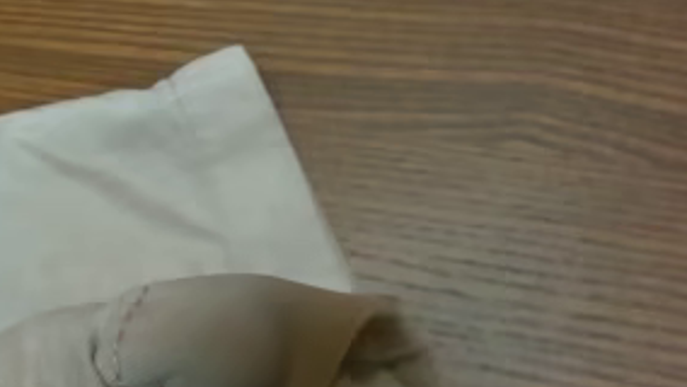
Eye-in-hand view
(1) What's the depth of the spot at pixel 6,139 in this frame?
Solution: About 10.3 inches
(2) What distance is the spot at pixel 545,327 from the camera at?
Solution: About 9.7 inches
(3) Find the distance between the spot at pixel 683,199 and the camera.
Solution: About 10.1 inches
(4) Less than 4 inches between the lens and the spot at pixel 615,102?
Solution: No
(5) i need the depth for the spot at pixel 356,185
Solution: About 10.1 inches
